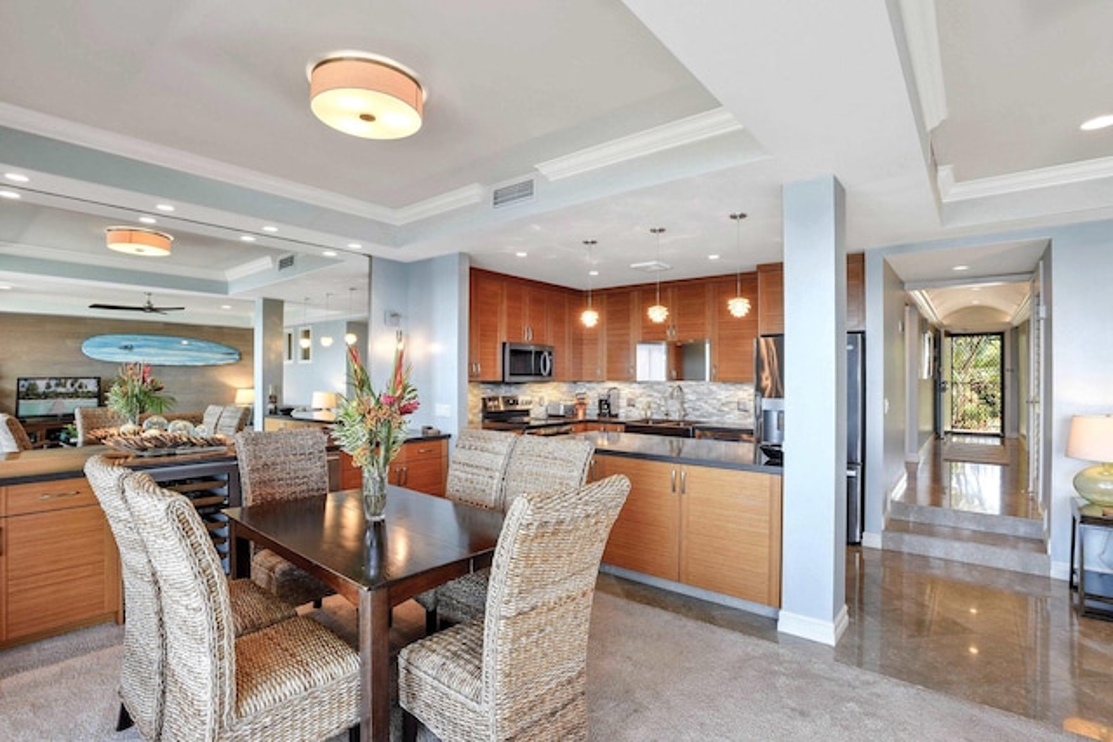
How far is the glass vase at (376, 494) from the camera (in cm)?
229.1
